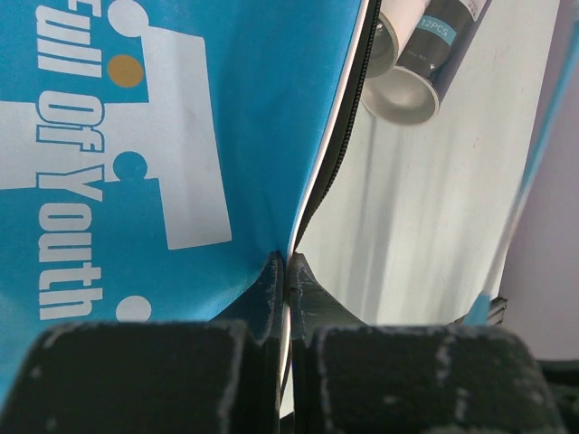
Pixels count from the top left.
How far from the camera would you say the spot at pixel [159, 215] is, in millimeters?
154 millimeters
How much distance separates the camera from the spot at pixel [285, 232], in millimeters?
136 millimeters
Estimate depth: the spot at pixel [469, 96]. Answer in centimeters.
43.5 centimeters
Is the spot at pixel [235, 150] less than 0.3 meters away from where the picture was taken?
yes
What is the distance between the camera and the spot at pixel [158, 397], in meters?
0.030 meters
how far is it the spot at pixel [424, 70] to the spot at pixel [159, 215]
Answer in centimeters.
21.0 centimeters
